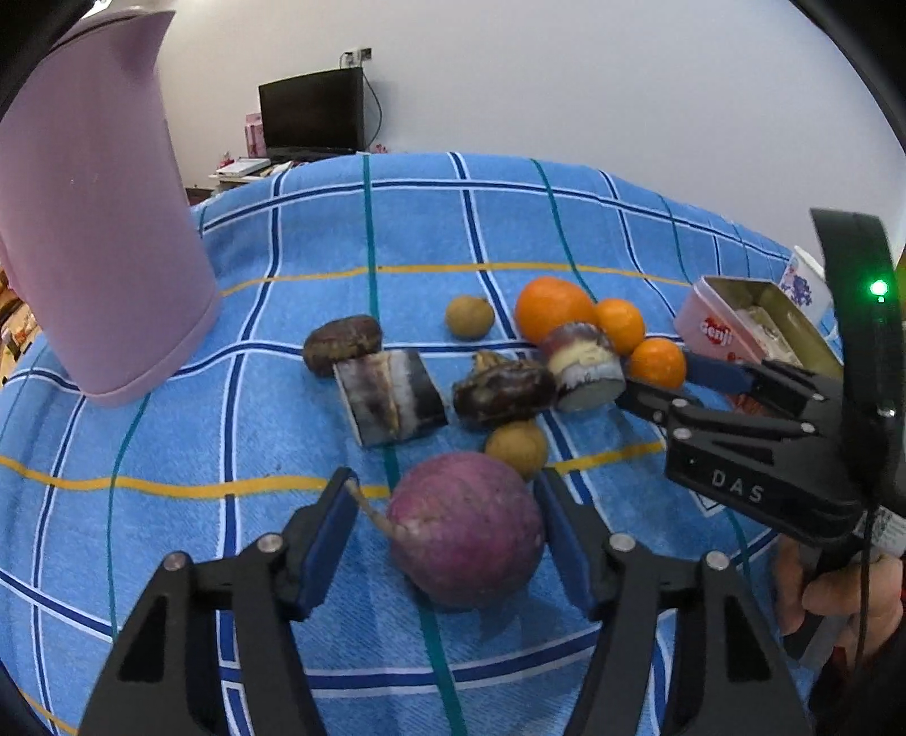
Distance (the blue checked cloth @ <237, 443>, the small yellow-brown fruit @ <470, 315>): 5 inches.
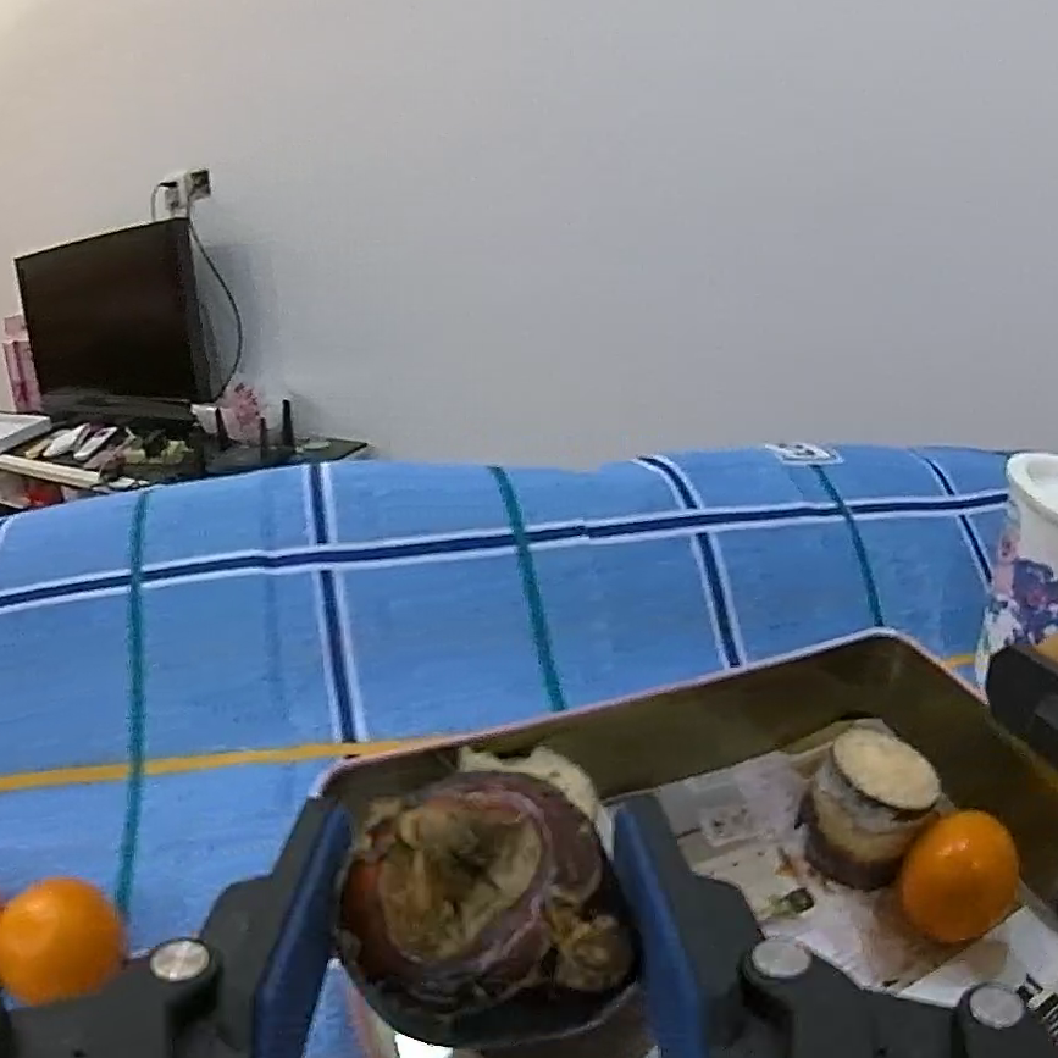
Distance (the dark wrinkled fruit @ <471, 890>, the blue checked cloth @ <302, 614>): 8 inches.
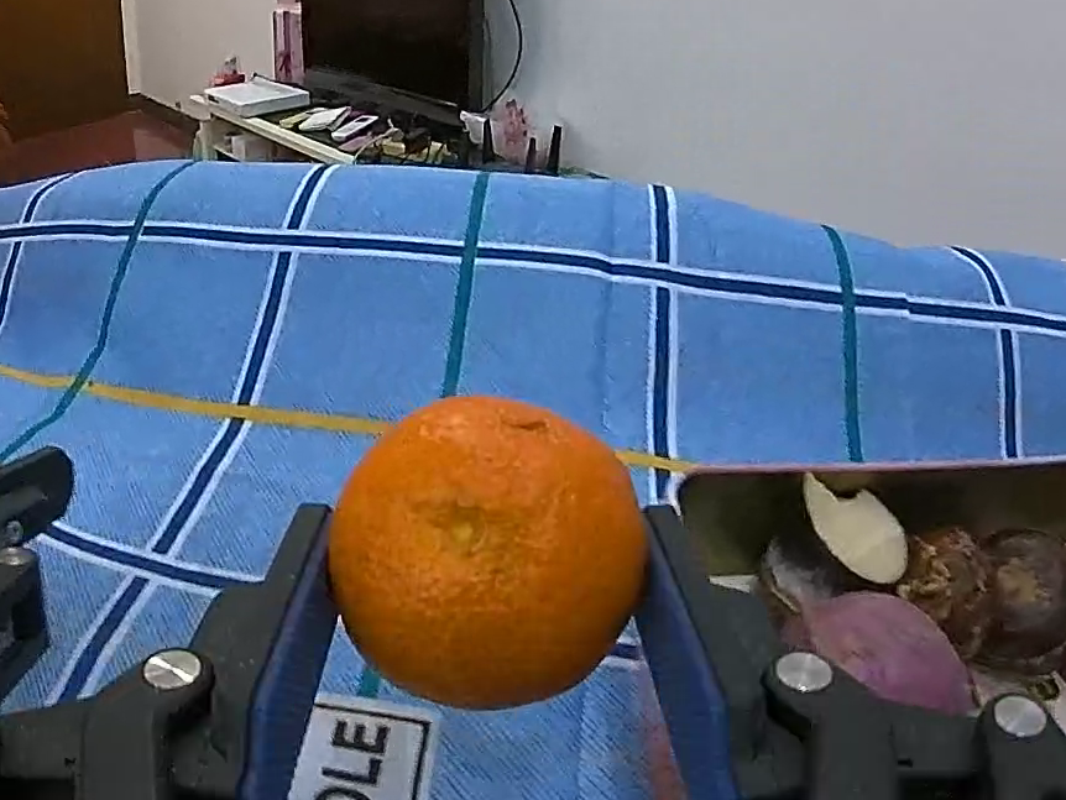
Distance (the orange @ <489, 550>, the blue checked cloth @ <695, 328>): 8 inches.
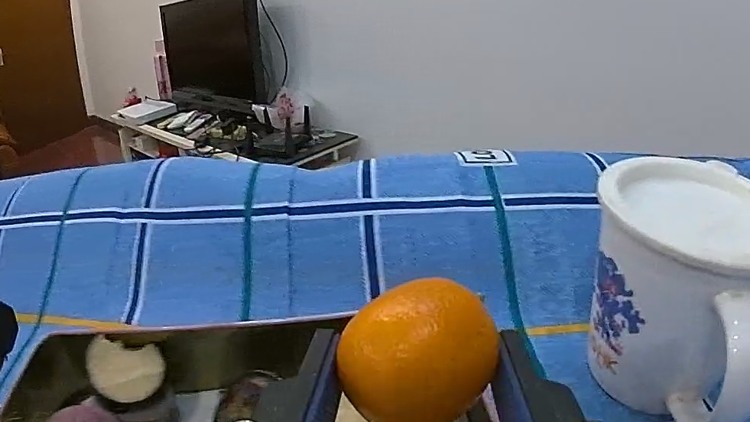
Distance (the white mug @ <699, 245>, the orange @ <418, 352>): 5 inches.
